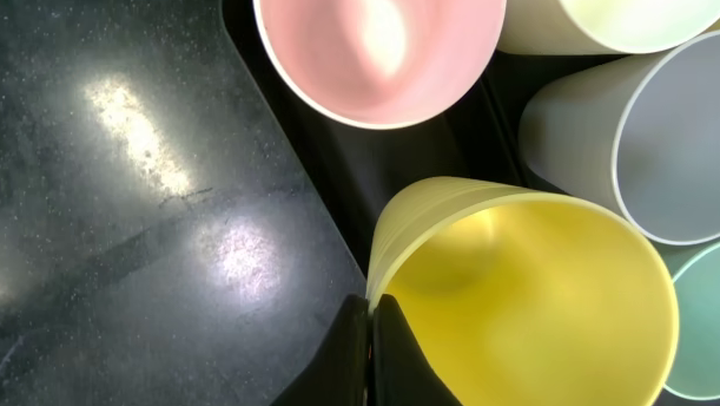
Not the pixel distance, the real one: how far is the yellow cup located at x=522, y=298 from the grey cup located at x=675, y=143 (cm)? 10.1 cm.
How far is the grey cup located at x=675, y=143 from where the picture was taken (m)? 0.168 m.
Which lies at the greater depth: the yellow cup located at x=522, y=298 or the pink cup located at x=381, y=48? The pink cup.
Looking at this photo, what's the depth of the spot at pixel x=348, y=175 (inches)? 8.2 in.
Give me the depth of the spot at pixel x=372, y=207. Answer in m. 0.215 m.
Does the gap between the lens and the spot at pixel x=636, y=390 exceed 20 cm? No.
